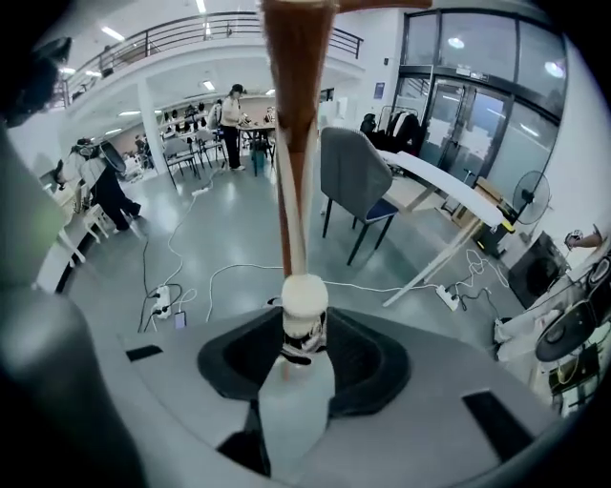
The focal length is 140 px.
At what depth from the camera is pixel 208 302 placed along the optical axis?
764 mm

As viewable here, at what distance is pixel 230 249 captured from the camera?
1088 mm

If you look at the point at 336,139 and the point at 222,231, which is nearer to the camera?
the point at 336,139

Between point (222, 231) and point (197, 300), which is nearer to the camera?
point (197, 300)

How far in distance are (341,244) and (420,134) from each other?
133.89 inches

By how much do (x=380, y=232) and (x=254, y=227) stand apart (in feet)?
4.059

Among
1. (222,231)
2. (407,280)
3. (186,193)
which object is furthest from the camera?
(186,193)

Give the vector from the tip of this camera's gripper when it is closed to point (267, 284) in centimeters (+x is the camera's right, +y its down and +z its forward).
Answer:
(-23.6, 24.2, 78.9)

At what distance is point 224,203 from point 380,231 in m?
1.787

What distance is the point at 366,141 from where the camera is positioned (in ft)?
1.454

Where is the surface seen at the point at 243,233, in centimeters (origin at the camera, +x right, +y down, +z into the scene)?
(-54.6, -4.8, 122.6)

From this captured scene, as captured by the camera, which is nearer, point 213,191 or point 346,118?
point 213,191

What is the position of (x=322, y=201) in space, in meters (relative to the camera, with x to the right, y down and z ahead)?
(0.207, -0.458, 1.694)

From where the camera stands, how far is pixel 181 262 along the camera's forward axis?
94.3cm

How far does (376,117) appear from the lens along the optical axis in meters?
2.864

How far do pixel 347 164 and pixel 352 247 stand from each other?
750mm

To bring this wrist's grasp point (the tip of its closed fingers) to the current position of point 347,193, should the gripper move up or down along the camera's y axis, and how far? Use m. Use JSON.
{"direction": "up", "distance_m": 0.286}

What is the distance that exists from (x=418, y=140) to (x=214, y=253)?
163.70 inches

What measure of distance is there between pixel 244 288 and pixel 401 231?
159.2 centimetres

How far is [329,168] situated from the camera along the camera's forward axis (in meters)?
0.713

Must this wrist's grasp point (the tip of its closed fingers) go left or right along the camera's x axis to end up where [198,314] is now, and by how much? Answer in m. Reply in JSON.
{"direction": "left", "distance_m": 0.646}

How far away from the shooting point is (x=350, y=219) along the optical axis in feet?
4.846

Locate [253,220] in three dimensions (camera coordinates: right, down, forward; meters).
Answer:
(-0.509, -0.186, 1.367)

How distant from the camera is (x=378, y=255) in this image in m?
1.124

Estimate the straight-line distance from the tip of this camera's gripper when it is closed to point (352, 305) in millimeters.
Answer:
853

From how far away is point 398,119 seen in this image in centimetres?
217.7

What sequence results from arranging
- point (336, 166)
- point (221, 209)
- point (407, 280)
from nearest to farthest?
point (336, 166) → point (407, 280) → point (221, 209)
